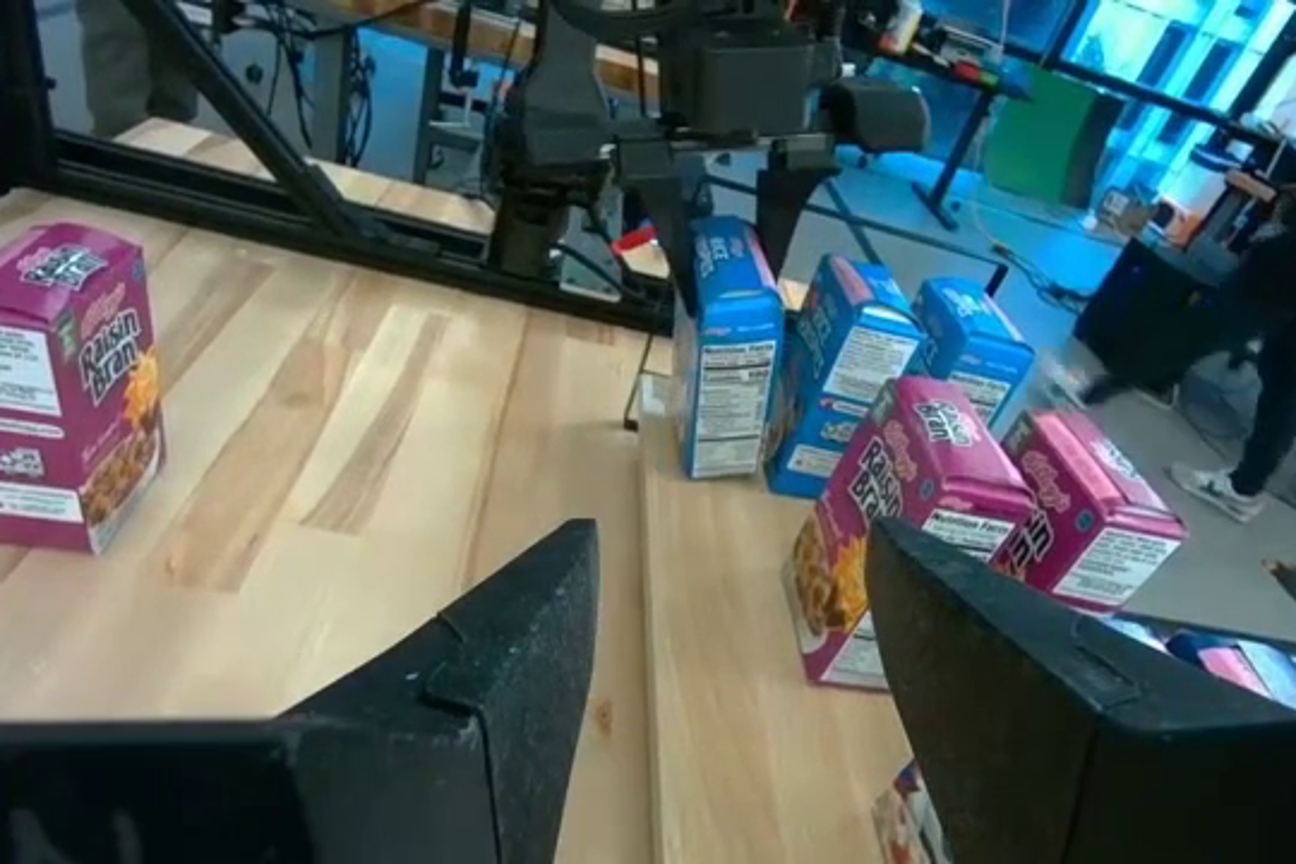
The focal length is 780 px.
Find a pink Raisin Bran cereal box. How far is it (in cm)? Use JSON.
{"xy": [39, 327], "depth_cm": 28.0}
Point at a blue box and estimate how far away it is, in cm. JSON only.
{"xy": [978, 351], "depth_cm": 40.8}
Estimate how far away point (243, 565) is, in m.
0.365
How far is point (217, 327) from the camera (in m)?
0.501
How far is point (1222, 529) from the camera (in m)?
2.363
